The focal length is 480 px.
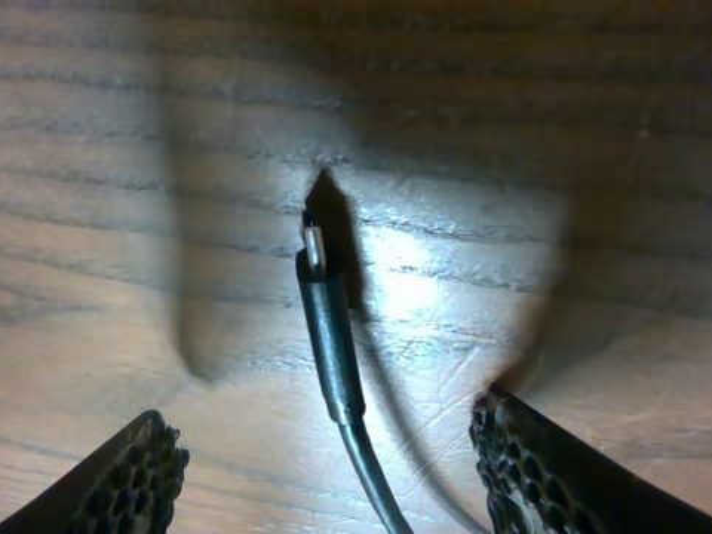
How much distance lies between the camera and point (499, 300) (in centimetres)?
8.0

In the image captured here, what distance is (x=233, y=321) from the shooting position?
8.9 cm

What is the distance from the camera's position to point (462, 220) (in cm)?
7.0

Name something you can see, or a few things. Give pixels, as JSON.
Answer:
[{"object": "cable", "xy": [331, 334]}]

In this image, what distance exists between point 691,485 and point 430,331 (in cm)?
7.2

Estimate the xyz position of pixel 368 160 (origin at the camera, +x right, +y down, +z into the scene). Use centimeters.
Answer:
(0.2, -1.4, 6.5)

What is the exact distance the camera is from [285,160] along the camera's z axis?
66mm

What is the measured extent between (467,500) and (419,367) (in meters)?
0.054

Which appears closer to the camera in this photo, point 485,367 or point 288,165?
point 288,165

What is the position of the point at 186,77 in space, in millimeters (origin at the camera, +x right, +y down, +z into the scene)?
(-22, -24, 60)

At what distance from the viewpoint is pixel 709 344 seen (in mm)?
82

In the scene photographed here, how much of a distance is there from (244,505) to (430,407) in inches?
3.11

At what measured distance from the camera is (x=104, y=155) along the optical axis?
68mm

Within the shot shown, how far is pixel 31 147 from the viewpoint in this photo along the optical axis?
2.68 inches

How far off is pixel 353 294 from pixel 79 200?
0.047 metres

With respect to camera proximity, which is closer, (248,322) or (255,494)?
(248,322)

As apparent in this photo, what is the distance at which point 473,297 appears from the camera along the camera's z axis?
0.080 metres

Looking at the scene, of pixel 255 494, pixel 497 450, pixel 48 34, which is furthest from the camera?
pixel 255 494
